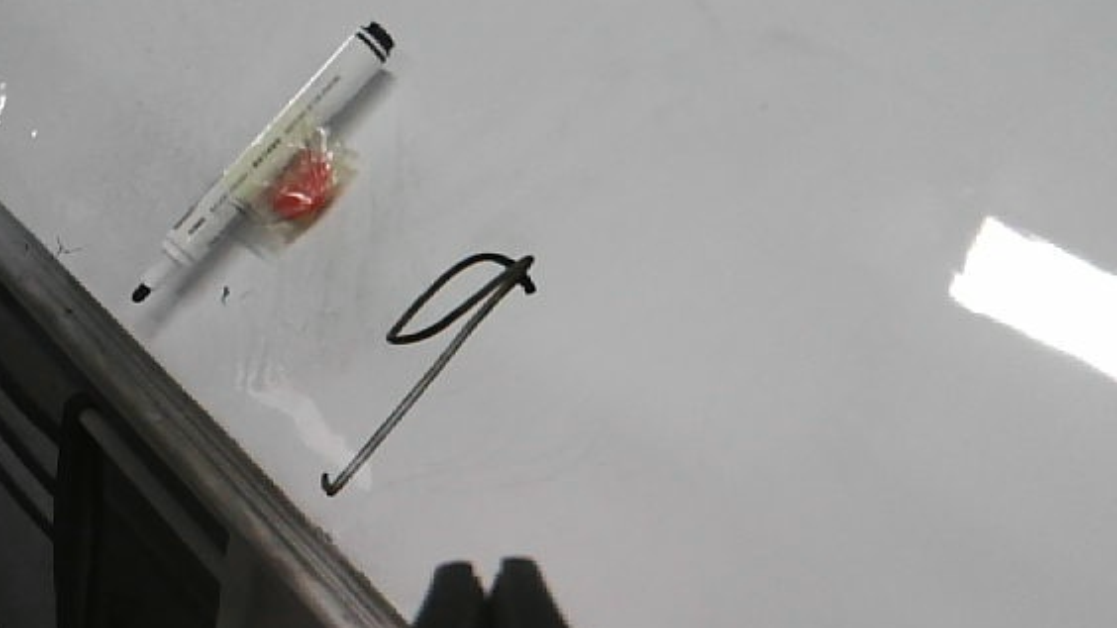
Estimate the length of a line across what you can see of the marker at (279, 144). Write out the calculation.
Real span ~ 14.7 cm
Edge pixels: (135, 302), (384, 30)
Span in pixels = sqrt((384 - 135)**2 + (302 - 30)**2) = 369 px
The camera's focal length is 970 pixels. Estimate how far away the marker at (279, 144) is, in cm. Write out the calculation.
Distance = focal length * real span / span in pixels = 970 * 14.7 / 369 = 38.6 cm
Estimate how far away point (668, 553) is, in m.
0.293
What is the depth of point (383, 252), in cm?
36.2
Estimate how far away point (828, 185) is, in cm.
31.2
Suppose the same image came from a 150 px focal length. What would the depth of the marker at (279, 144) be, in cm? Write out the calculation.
Distance = focal length * real span / span in pixels = 150 * 14.7 / 369 = 6.0 cm
